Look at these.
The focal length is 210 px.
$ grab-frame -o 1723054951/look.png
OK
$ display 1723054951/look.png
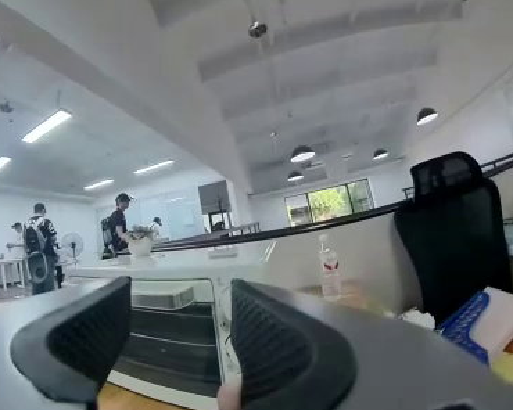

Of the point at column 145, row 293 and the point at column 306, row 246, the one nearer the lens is the point at column 145, row 293.
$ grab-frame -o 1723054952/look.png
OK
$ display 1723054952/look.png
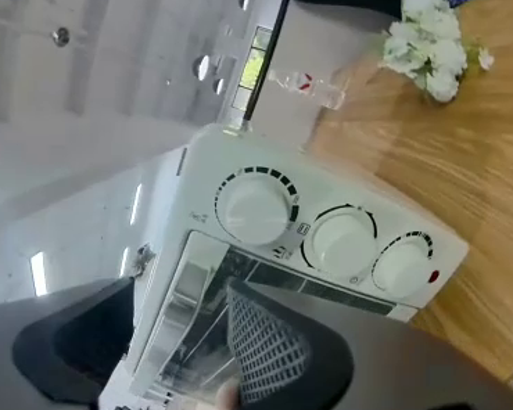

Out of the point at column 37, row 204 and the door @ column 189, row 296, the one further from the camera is the point at column 37, row 204.
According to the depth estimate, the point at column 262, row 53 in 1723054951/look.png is 3019 mm from the camera.
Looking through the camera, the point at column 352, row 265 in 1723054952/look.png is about 144 mm away.
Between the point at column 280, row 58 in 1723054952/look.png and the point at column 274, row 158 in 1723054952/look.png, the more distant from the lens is the point at column 280, row 58 in 1723054952/look.png.
